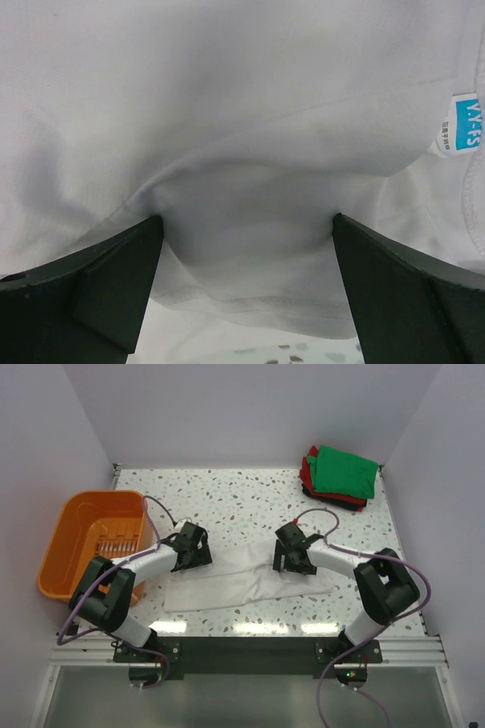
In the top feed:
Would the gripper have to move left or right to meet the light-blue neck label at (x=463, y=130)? Right, that's it.
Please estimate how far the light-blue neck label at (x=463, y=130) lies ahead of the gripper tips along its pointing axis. The light-blue neck label at (x=463, y=130) is 0.8 inches ahead.
